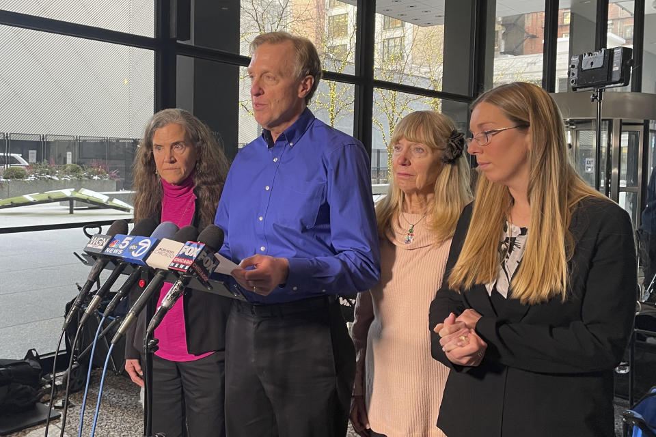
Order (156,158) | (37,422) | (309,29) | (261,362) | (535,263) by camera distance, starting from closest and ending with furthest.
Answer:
(535,263)
(261,362)
(156,158)
(37,422)
(309,29)

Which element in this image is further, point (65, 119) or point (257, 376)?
point (65, 119)

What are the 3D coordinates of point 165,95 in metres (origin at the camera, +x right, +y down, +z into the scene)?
(-1.18, -0.89, 4.24)

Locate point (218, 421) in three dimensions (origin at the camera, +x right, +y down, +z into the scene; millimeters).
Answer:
(-348, 645, 1856)

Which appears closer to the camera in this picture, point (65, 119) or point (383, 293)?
point (383, 293)

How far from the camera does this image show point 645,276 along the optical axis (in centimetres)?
551

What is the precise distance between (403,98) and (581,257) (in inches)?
204

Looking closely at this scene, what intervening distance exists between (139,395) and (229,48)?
2.69 metres

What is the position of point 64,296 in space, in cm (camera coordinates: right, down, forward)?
(-184, 55, 410)

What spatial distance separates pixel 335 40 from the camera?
5555 millimetres

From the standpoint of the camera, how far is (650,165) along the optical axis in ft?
25.5

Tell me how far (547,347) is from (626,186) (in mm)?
7469

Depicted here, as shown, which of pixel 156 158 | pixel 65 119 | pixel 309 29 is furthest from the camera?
pixel 309 29

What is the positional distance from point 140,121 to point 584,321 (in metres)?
3.62

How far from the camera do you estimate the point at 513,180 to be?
1346 millimetres

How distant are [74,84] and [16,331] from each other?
1.67 meters

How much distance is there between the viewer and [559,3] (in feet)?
26.3

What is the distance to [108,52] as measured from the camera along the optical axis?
397cm

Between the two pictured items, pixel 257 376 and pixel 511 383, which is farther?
pixel 257 376

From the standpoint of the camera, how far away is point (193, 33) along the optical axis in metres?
4.45

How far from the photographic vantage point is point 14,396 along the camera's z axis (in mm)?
3258

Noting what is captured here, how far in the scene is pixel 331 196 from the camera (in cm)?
160

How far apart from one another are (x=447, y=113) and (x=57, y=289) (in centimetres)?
477
